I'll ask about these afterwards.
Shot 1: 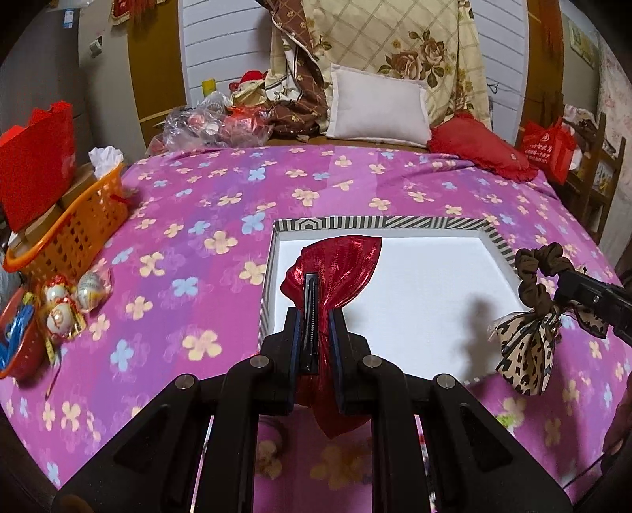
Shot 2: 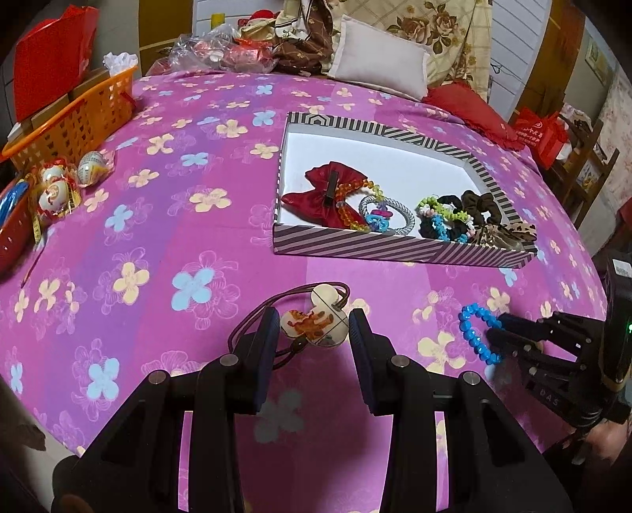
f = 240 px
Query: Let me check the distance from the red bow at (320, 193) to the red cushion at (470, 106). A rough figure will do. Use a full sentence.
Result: The actual distance between the red bow at (320, 193) and the red cushion at (470, 106) is close to 33 in.
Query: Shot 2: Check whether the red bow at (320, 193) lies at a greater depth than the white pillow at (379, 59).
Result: no
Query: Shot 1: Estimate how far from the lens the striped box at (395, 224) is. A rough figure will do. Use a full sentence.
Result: From where the picture was taken, the striped box at (395, 224) is about 13 in away.
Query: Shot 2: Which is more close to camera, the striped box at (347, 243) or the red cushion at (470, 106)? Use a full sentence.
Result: The striped box at (347, 243) and the red cushion at (470, 106) differ in depth, and the closer of them is the striped box.
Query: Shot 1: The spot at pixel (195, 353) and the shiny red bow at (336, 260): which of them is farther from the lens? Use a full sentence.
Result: Of the two, the spot at pixel (195, 353) and the shiny red bow at (336, 260), the farther is the spot at pixel (195, 353).
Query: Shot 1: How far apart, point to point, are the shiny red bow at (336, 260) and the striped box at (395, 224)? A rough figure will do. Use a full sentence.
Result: The straight-line distance between the shiny red bow at (336, 260) and the striped box at (395, 224) is 9 in.
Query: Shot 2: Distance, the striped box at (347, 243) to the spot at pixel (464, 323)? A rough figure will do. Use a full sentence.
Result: From the striped box at (347, 243) to the spot at pixel (464, 323) it is 5 in.
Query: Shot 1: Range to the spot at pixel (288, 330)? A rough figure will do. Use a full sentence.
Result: The depth of the spot at pixel (288, 330) is 4 in.
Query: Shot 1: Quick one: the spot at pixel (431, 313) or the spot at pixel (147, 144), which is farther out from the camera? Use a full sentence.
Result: Of the spot at pixel (147, 144) and the spot at pixel (431, 313), the one with the larger depth is the spot at pixel (147, 144).
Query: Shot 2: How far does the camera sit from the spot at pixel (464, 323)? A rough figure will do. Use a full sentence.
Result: The camera sees the spot at pixel (464, 323) at a depth of 7 in.
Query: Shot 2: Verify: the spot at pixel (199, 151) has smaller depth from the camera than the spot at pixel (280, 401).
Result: no
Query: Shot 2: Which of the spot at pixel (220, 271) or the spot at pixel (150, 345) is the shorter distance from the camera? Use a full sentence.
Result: Comparing the spot at pixel (220, 271) with the spot at pixel (150, 345), the nearer to the camera is the spot at pixel (150, 345).
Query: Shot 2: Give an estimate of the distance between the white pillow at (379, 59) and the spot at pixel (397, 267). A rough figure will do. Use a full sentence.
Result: The distance of the white pillow at (379, 59) from the spot at pixel (397, 267) is about 37 in.
